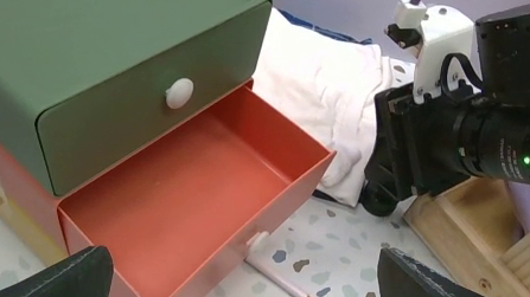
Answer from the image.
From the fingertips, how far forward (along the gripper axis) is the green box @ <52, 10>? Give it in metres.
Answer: 0.171 metres
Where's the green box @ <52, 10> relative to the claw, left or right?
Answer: left
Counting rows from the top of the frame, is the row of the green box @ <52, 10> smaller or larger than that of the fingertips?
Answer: smaller
